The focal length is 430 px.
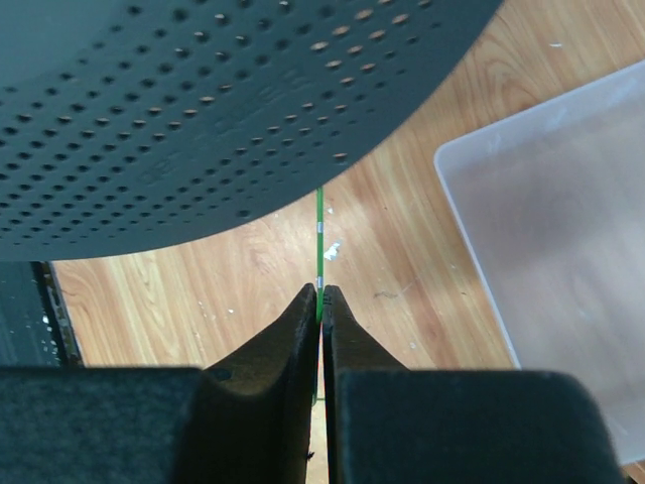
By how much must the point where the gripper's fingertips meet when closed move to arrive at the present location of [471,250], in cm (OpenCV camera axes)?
(9.3, -1.3, 11.7)

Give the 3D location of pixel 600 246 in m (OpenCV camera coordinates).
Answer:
(0.163, 0.003, 0.246)

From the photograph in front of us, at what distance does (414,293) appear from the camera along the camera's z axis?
0.28 m

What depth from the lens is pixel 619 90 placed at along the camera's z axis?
0.23 meters

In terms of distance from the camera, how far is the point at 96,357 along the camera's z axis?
35.2 cm

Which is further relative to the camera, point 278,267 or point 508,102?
point 278,267

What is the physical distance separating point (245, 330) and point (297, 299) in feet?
0.64

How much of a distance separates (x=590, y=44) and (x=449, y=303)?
179 mm

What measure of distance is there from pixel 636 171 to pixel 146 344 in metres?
0.35

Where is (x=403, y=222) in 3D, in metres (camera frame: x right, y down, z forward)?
(0.054, -0.013, 0.283)

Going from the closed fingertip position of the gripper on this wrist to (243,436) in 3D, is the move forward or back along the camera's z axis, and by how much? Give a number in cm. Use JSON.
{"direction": "back", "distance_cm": 10.0}

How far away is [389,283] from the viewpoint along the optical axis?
284 mm

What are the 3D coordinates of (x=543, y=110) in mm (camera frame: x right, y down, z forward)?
(114, -68, 217)

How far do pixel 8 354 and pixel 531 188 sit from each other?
1.414ft

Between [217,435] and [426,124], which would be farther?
[426,124]

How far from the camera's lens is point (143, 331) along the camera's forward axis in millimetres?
339

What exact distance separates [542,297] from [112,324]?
0.32 metres

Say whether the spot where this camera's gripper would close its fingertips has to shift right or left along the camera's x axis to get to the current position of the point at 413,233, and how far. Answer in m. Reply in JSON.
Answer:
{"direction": "right", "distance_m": 0.059}

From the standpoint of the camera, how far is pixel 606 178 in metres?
0.25

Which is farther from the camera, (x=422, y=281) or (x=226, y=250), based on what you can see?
(x=226, y=250)

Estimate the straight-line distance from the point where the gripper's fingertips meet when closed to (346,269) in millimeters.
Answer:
144

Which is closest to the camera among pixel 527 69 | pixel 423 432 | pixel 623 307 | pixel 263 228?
pixel 423 432

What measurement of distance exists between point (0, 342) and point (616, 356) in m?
0.47

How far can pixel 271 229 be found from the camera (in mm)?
311

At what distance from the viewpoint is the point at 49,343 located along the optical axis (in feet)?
1.20

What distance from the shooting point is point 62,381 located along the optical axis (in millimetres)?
34

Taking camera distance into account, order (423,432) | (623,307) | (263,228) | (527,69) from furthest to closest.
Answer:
(263,228), (527,69), (623,307), (423,432)
